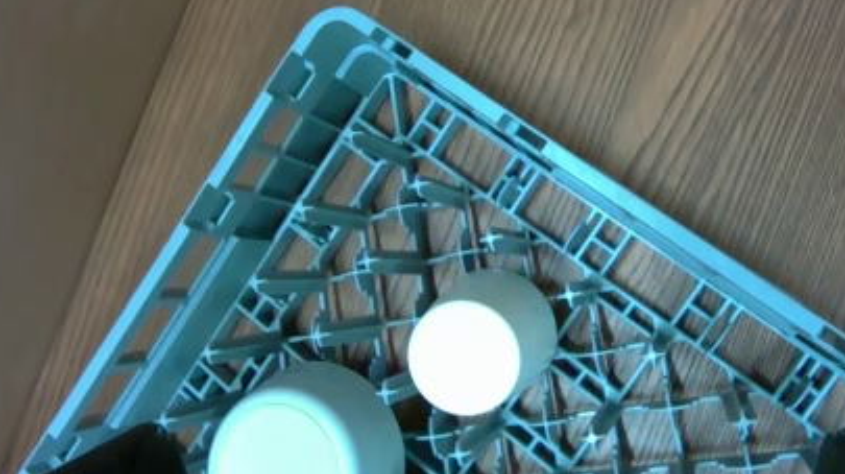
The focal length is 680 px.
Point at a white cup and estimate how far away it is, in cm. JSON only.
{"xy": [468, 356], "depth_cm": 33.1}
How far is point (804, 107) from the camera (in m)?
0.42
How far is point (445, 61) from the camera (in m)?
0.49
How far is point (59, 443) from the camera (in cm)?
42.3
